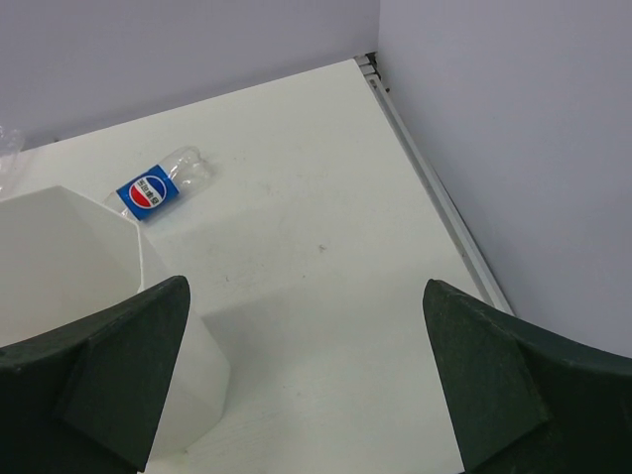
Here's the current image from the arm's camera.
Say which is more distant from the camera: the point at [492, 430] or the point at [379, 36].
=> Of the point at [492, 430] and the point at [379, 36], the more distant from the viewpoint is the point at [379, 36].
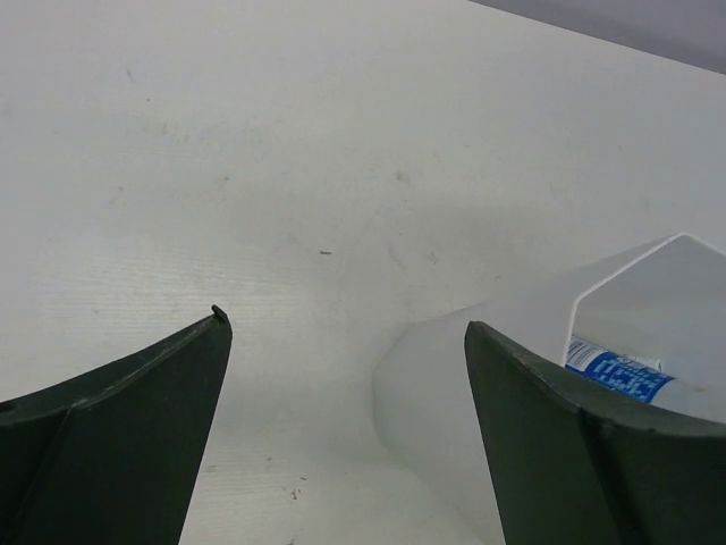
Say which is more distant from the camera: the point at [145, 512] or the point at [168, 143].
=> Of the point at [145, 512] and the point at [168, 143], the more distant from the viewpoint is the point at [168, 143].
